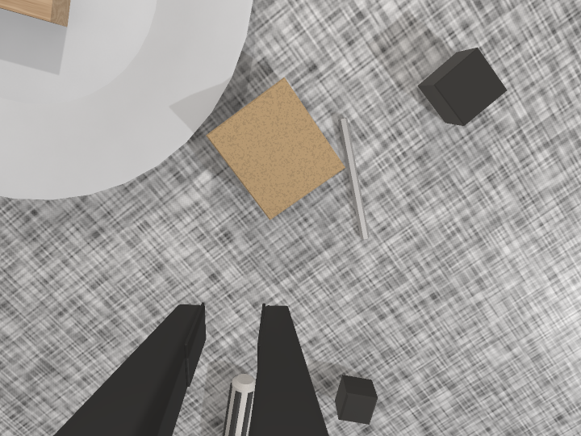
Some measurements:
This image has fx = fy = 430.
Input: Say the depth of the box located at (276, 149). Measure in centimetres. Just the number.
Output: 24.8
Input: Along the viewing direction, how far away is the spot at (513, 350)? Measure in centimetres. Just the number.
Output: 33.2
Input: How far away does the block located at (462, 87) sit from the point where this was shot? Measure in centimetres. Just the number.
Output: 24.7
